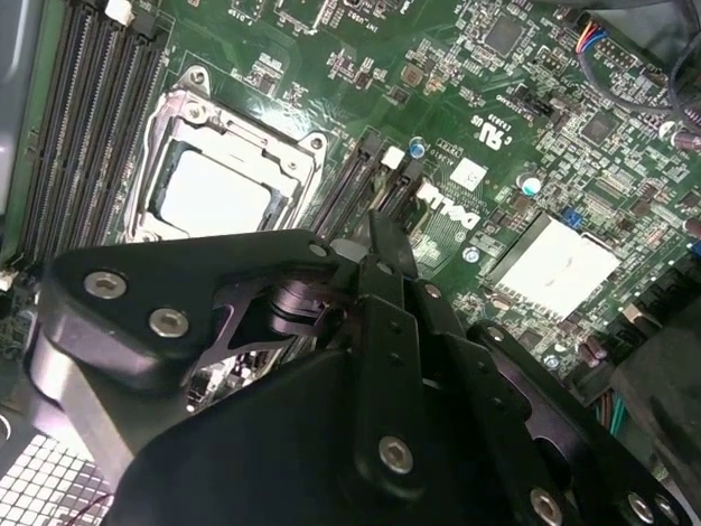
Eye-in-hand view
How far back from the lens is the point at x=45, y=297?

70 mm.

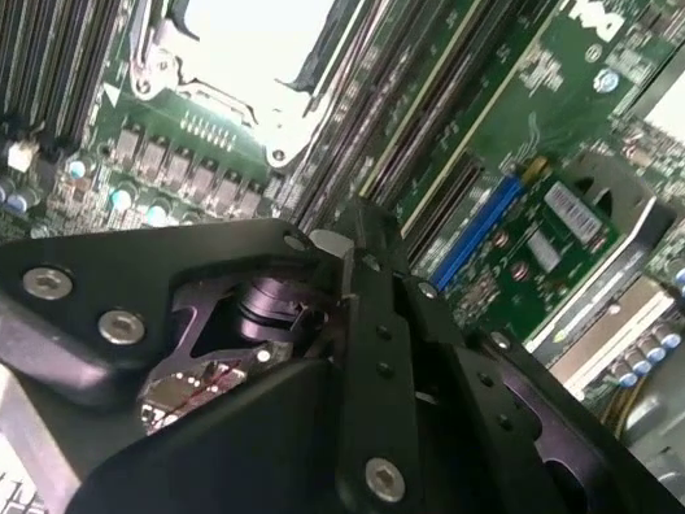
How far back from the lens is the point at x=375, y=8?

174 mm.

